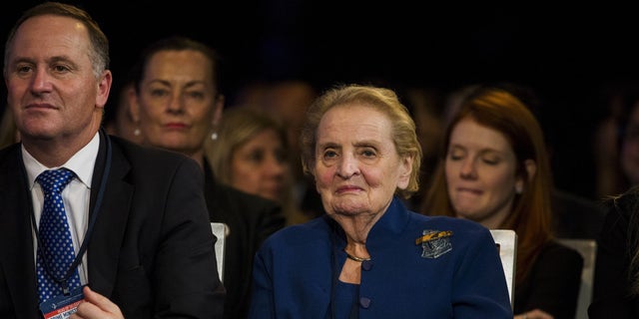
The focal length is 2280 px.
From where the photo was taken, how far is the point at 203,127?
33.4 ft

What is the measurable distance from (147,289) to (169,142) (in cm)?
295

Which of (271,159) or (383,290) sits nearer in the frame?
(383,290)

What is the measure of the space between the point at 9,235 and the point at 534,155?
10.3 feet

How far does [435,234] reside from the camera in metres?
7.31

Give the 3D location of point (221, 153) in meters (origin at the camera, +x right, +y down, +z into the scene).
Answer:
(-0.52, -0.03, 12.02)

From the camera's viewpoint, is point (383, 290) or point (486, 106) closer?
point (383, 290)

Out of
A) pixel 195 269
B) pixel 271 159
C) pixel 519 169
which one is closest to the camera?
pixel 195 269

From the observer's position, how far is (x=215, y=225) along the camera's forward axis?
787 cm

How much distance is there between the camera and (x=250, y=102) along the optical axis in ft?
55.2

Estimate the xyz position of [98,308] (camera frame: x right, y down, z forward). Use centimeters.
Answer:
(-64, 43, 662)

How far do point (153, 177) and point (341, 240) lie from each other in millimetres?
695

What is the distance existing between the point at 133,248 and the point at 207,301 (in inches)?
11.3

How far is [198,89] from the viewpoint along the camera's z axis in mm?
10284

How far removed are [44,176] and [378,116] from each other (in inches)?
43.7

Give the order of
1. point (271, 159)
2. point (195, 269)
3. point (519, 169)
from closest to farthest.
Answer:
point (195, 269), point (519, 169), point (271, 159)

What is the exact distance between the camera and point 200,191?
24.2 ft

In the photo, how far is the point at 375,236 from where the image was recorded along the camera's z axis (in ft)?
24.2

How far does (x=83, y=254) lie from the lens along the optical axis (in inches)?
278

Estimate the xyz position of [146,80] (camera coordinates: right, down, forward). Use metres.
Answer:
(-0.78, -0.36, 10.29)

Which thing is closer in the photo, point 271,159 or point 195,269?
point 195,269

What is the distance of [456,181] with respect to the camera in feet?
31.3

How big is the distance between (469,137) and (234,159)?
276 cm
